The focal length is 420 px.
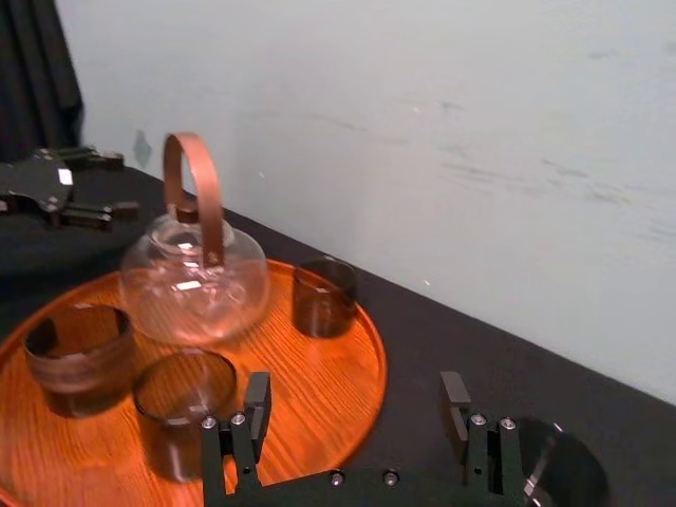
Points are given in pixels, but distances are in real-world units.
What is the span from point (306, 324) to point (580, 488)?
253 mm

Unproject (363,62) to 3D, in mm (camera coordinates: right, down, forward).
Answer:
(27, -225, 473)

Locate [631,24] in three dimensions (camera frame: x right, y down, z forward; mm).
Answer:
(226, -183, 321)

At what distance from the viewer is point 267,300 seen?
1.530ft

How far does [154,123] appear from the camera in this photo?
2.543 ft

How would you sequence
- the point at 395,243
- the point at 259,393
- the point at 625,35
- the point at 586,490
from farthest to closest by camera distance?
the point at 395,243 → the point at 625,35 → the point at 586,490 → the point at 259,393

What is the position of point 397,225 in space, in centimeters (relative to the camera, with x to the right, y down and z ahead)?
(7.0, -4.2, 51.4)

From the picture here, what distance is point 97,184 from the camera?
76.3 cm

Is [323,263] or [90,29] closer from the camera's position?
[323,263]

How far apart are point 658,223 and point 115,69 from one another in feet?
2.97

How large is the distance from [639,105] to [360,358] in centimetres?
31.8

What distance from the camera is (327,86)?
51.4 cm

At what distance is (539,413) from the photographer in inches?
13.96

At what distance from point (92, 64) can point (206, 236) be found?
75.5 centimetres

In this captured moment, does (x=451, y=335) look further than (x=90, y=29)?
No

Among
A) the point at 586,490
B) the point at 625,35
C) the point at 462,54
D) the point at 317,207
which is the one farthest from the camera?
the point at 317,207

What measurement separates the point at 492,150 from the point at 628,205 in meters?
0.13

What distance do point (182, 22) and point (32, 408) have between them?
1.922 feet

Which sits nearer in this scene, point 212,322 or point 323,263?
point 212,322

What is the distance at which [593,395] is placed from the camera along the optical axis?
1.242 feet

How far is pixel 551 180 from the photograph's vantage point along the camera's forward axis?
39.1cm

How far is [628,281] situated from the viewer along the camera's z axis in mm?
378

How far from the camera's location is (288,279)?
0.51 m
